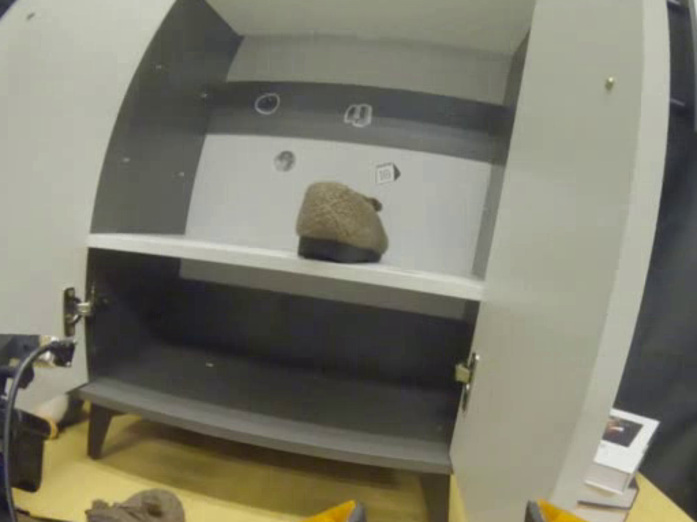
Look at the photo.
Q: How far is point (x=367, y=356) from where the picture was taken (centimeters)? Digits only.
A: 65
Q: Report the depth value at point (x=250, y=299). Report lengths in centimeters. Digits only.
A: 68
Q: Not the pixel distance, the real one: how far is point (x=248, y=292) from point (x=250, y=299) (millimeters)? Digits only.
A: 12
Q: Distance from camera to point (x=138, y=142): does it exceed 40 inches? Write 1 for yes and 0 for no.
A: 0
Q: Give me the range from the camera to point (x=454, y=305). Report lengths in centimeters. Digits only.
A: 63
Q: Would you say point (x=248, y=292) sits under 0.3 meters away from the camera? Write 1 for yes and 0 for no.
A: 0
